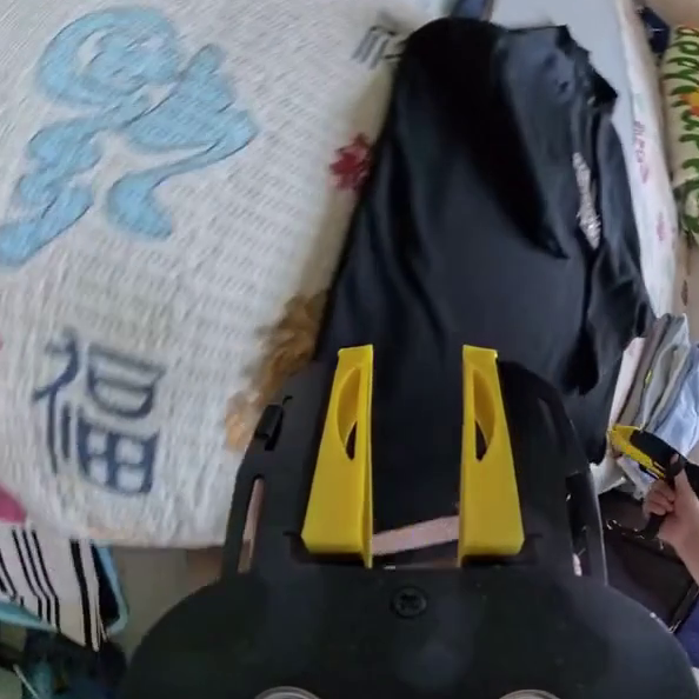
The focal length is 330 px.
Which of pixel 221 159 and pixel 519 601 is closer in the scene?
pixel 519 601

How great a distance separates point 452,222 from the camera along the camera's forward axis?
22.0 cm

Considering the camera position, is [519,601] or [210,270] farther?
[210,270]

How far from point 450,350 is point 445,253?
0.071 m

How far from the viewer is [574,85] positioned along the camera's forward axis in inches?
11.14

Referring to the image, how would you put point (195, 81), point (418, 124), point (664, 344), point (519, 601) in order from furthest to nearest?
point (664, 344)
point (418, 124)
point (195, 81)
point (519, 601)

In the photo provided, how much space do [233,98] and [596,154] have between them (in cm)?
44.0

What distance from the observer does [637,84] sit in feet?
1.618

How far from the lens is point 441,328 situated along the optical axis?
0.229m

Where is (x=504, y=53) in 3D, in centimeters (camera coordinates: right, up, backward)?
(10.3, 22.5, -16.9)

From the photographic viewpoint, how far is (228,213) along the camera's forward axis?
0.165 m

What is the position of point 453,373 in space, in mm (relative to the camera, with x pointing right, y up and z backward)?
(78, -18, -240)

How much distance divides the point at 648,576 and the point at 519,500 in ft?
3.335

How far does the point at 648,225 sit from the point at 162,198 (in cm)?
93.7

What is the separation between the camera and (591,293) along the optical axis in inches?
12.68

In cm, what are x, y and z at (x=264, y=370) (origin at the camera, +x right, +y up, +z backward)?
(-4.8, -1.1, -18.6)

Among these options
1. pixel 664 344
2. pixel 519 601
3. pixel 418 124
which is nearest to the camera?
pixel 519 601

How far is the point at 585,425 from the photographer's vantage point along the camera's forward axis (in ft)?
1.207

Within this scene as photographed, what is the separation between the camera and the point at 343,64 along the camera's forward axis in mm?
176

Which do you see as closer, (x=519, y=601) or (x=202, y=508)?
(x=519, y=601)

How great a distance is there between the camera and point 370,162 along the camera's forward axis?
0.199m

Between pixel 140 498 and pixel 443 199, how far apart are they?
10.50 inches

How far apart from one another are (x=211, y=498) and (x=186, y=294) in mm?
112
